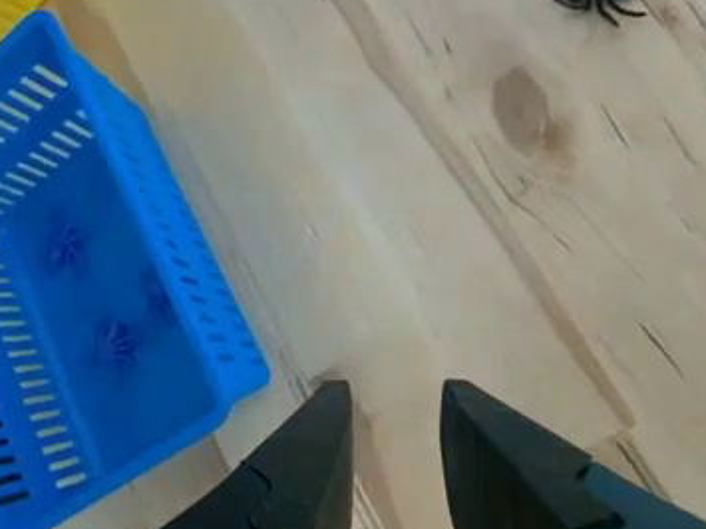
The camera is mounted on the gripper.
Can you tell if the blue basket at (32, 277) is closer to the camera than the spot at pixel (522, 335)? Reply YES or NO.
NO.
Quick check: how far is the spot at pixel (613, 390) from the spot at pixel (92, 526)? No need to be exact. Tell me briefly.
Somewhere around 207 millimetres.
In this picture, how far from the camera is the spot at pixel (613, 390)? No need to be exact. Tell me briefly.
Estimated at 194 millimetres.
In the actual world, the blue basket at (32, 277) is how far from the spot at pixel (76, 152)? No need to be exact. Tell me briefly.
Estimated: 58 millimetres.
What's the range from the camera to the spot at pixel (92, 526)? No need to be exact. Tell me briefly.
257 millimetres from the camera.
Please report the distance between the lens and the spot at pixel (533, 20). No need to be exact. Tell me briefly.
It's about 216 millimetres away.
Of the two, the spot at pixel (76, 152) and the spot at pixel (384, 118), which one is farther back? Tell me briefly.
I'd go with the spot at pixel (76, 152).
